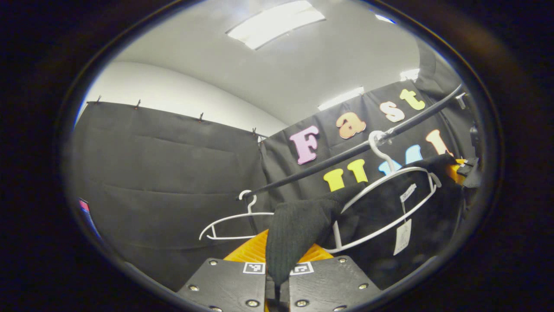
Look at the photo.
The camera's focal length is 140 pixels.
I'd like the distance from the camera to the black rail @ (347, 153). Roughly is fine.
29 centimeters
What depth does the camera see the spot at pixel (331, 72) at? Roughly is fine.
195 centimeters
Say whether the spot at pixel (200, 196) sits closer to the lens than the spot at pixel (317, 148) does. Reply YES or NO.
YES
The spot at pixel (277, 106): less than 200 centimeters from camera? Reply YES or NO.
NO
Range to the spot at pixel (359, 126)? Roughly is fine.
108 centimeters
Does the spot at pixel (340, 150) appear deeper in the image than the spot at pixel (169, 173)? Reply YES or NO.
YES
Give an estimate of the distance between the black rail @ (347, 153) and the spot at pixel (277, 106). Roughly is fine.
289 centimeters
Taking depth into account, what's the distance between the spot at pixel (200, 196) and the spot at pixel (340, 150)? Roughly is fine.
119 centimeters
